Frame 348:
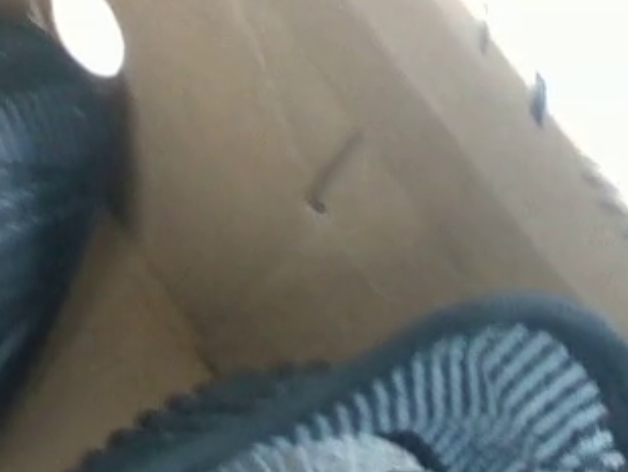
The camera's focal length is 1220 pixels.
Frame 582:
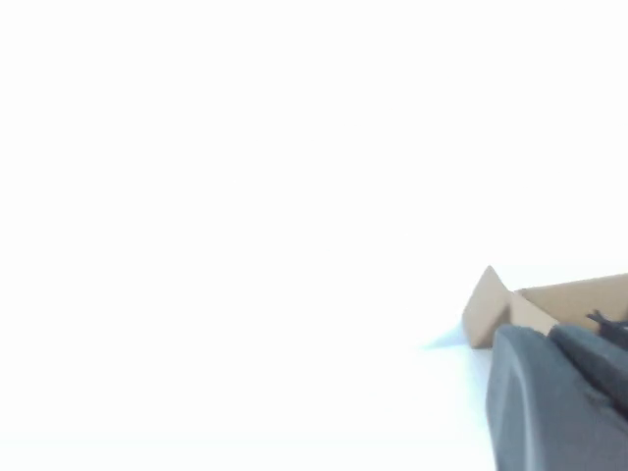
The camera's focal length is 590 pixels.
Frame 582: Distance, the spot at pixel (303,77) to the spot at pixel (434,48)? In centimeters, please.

Approximately 13.2 cm

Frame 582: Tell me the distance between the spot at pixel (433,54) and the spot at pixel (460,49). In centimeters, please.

Approximately 2.7 cm

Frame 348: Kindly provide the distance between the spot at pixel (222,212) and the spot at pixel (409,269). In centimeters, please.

Approximately 5.3 cm

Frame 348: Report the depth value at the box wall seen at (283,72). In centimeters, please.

Approximately 22.0 cm

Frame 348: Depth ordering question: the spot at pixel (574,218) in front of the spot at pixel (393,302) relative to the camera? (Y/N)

Y

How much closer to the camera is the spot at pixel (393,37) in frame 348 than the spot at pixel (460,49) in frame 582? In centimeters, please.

39.8 cm

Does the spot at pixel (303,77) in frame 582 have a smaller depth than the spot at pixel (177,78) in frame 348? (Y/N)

N

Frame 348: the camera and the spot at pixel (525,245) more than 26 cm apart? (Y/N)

N

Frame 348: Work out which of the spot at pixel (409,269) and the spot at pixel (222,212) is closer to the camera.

The spot at pixel (409,269)

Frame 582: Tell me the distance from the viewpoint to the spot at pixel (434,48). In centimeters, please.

Approximately 59.1 cm

